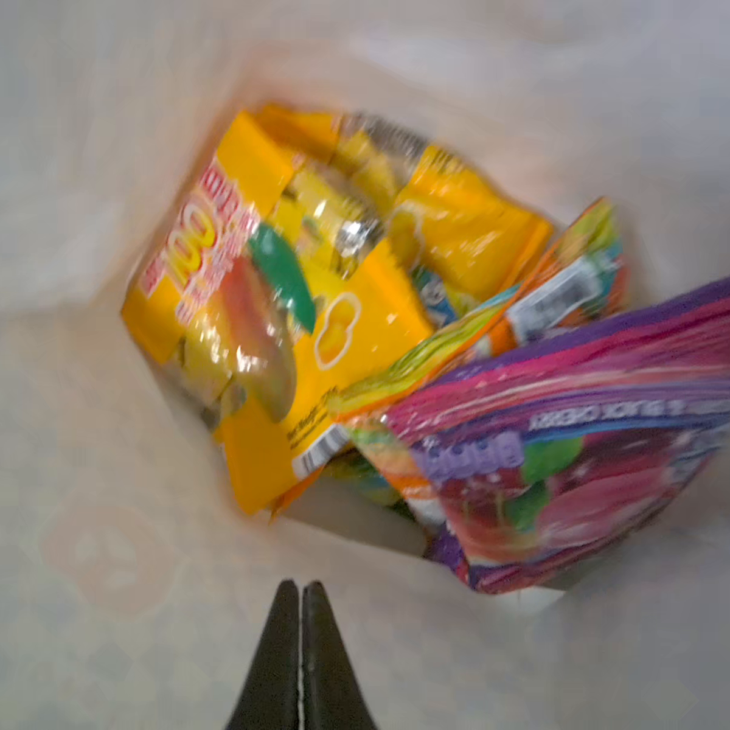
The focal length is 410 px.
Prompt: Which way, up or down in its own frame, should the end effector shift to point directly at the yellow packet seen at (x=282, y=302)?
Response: up

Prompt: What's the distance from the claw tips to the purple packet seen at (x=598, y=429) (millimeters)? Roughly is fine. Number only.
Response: 104

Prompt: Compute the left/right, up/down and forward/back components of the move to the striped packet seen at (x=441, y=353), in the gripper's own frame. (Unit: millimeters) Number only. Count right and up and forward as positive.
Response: (48, 25, 74)

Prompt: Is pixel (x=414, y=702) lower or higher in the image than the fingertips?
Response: lower

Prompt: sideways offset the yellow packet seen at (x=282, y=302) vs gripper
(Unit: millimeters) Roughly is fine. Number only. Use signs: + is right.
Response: -15

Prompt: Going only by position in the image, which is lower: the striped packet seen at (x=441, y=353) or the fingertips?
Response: the fingertips

